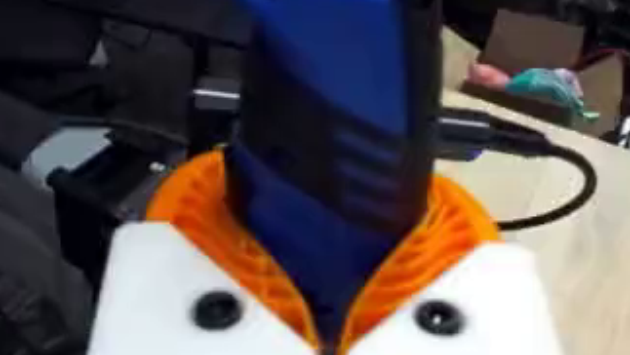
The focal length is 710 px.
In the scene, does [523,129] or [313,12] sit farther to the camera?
[523,129]

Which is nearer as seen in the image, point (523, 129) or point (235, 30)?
point (523, 129)

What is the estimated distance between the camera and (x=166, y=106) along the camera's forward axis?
2245 mm

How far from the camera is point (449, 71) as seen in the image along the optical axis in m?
1.068

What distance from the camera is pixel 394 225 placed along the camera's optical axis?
0.168m

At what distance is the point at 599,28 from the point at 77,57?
1.784 meters

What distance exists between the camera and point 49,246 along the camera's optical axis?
0.424 metres

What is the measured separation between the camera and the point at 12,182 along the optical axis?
406 mm

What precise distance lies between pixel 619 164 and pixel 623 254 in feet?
0.496

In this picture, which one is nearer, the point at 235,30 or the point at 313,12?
the point at 313,12

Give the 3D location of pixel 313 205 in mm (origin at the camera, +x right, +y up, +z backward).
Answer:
(0, -6, -169)

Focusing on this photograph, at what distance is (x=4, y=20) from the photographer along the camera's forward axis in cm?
161.7

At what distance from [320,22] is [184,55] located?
95.66 inches

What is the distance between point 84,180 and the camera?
1.262 feet

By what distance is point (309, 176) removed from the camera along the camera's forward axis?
166 mm

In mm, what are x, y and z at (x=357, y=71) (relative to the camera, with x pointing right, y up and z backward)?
(9, 23, -151)

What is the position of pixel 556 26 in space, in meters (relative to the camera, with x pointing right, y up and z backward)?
(0.388, 0.243, -1.131)

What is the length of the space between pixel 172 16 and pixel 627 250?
63.3 centimetres

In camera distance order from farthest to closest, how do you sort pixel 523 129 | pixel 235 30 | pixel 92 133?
pixel 235 30
pixel 92 133
pixel 523 129

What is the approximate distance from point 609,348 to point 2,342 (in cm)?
129.6

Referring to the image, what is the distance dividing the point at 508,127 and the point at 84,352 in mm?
1410

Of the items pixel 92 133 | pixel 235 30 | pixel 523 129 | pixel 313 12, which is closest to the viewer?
pixel 313 12

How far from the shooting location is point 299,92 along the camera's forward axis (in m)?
0.155
